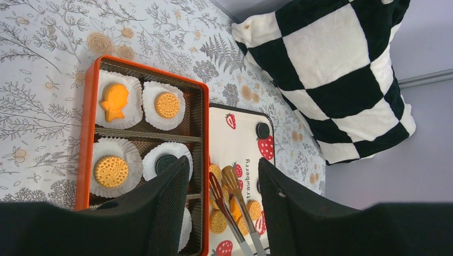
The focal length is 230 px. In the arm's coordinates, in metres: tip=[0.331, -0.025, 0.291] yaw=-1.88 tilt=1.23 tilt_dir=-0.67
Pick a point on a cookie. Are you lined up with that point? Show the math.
Cookie: pixel (110, 169)
Spot straight below the gripper: (98, 169)
Gap right in the image ≈ 0.017 m
Gap up in the image ≈ 0.000 m
Image right, in the arm's axes = (cos(yaw), sin(yaw)) = (cos(-1.88), sin(-1.88)) = (-0.304, -0.953)
Image up, in the arm's axes = (-sin(yaw), cos(yaw)) = (0.953, -0.304)
Move = gap right × image right + gap up × image up = 0.017 × (-0.304, -0.953) + 0.000 × (0.953, -0.304) = (-0.005, -0.016) m
New position = tip + move = (0.331, -0.025) + (-0.005, -0.016) = (0.326, -0.041) m
Length of the move = √((-0.005)² + (-0.016)²) = 0.017 m
Lined up (within 0.02 m)? 0.017 < 0.02, so yes
